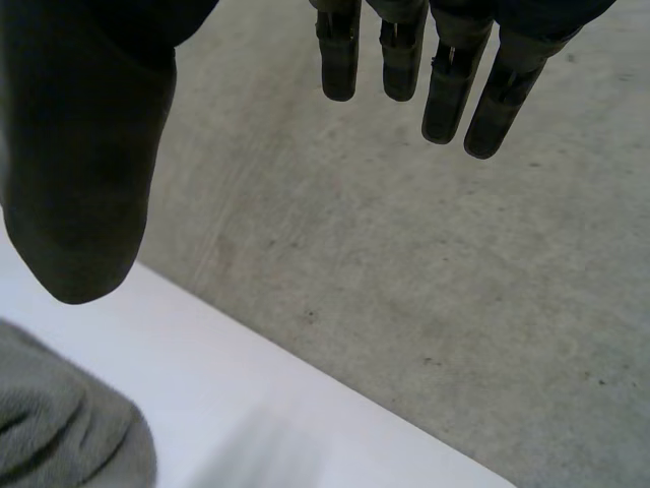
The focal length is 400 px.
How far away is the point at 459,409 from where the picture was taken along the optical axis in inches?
25.09

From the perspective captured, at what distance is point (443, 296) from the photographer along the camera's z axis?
2.051ft

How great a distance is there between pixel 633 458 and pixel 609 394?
0.100m

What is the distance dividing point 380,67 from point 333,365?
0.484 metres

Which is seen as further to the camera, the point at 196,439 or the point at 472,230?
the point at 472,230

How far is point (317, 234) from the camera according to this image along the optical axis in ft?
2.151

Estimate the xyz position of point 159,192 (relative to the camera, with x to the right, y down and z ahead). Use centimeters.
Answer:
(-28.5, -8.5, 70.4)

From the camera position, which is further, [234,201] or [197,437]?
[234,201]

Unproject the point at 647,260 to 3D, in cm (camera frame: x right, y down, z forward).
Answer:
(46.4, 2.9, 56.3)

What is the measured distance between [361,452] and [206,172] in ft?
1.626

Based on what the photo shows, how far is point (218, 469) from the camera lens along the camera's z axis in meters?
0.386

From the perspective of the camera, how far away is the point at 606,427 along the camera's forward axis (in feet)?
1.955

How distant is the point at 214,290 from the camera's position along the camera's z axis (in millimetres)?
701

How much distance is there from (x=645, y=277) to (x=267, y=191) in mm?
577

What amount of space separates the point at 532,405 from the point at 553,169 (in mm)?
360

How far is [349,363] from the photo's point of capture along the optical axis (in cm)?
66.6

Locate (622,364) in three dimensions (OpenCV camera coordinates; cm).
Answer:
(44.3, 18.2, 58.3)

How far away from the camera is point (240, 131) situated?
0.665 m

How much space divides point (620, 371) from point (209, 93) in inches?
30.38

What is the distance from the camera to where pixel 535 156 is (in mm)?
580

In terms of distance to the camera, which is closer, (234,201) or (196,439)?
(196,439)
